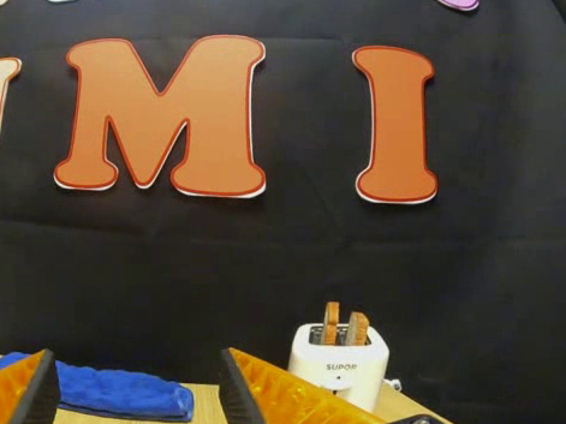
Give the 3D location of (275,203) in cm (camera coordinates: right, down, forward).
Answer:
(-1.1, -1.5, 62.5)

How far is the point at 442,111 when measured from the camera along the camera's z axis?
0.633m

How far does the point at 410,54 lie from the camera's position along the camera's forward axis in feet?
2.098

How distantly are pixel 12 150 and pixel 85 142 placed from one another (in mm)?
165

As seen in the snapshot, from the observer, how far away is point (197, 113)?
622mm

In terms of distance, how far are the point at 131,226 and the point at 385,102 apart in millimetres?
498

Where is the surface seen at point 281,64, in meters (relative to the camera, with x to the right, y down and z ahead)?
(0.013, -0.287, 0.635)

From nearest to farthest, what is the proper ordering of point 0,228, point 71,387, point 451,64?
point 71,387 → point 0,228 → point 451,64

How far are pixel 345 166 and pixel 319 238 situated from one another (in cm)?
13.7

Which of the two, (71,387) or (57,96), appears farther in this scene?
(57,96)

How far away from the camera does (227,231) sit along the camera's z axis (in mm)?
622

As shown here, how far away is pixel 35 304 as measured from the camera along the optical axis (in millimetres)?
581

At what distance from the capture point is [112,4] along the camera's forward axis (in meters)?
0.650

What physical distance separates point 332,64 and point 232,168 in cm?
27.7

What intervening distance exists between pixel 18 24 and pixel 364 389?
1.026 m

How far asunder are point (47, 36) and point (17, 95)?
0.171m

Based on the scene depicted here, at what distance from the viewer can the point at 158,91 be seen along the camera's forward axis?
24.51 inches

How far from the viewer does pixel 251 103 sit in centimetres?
62.7

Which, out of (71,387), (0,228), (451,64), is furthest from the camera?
(451,64)

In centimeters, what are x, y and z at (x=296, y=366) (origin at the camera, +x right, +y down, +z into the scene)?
(3.0, 20.8, 43.5)

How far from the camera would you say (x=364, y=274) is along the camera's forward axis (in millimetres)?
634

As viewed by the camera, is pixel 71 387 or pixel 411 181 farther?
pixel 411 181
